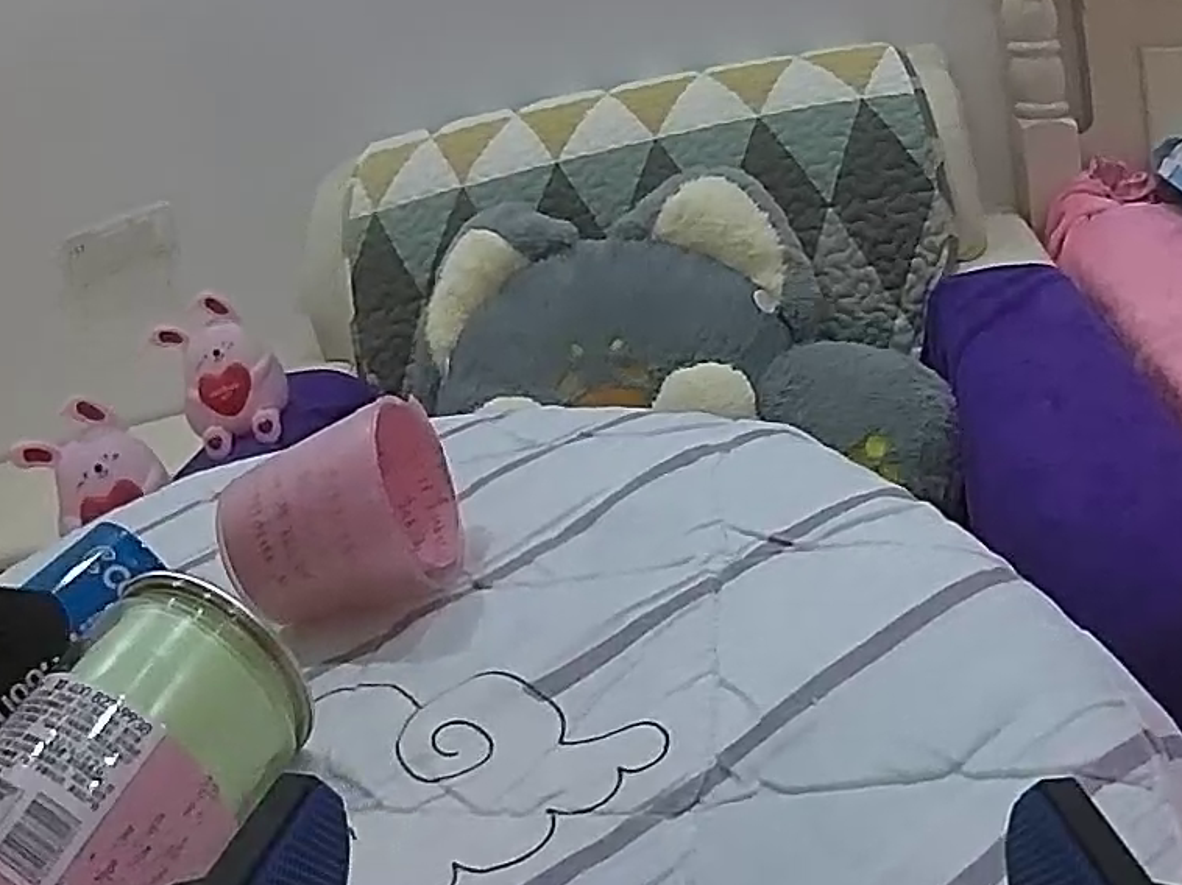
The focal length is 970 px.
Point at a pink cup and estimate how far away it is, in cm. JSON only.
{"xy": [346, 519], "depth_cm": 28.8}
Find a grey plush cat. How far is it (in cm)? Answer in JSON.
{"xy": [693, 309], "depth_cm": 85.4}
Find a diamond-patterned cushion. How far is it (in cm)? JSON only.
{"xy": [831, 133], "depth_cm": 91.7}
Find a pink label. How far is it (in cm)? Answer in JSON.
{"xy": [78, 815], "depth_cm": 17.0}
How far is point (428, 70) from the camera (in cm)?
107.7
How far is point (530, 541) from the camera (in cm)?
32.9
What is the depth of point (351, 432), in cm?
29.5
